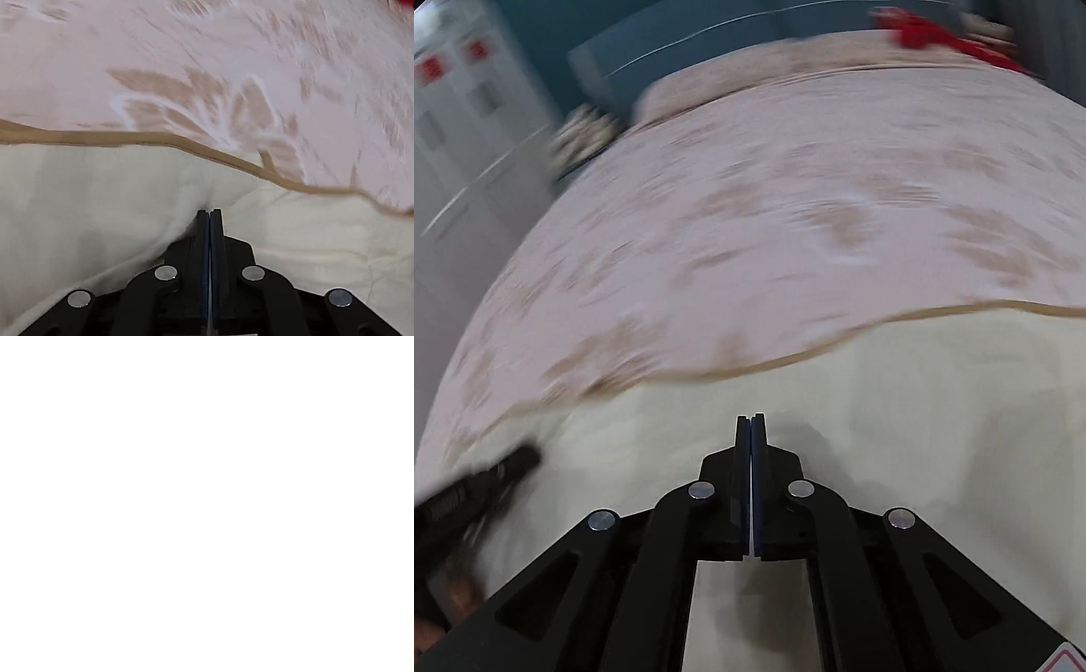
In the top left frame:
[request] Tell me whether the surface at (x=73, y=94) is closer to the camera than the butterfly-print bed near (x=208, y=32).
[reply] yep
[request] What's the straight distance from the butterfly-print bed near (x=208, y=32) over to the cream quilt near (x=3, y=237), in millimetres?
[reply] approx. 222 mm
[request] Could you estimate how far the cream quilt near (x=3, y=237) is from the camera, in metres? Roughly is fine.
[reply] approx. 0.09 m
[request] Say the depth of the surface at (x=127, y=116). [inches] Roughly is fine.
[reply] approx. 6 in
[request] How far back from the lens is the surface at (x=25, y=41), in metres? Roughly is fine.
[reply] approx. 0.15 m
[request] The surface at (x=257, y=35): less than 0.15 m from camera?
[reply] nope
